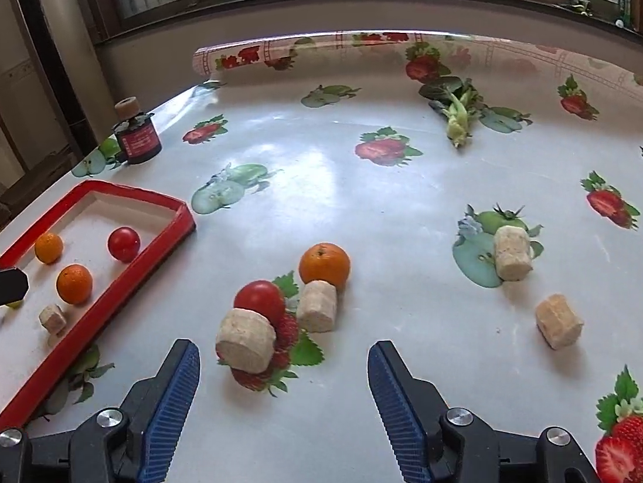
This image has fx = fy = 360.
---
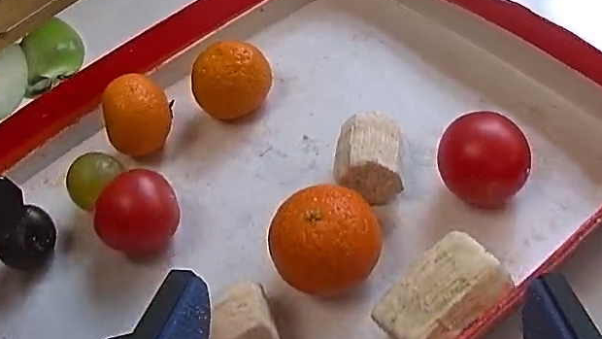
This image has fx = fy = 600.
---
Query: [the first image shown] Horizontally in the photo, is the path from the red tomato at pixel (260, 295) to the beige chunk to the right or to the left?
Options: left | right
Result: right
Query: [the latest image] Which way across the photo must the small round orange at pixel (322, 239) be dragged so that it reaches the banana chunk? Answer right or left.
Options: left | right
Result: right
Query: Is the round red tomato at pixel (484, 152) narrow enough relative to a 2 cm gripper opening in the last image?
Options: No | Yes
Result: No
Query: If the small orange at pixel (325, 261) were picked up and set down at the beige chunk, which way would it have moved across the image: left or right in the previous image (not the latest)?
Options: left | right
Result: right
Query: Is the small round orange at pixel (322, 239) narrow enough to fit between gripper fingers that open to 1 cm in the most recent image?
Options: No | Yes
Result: No
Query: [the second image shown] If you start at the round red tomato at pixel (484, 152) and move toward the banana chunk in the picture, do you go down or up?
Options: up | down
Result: down
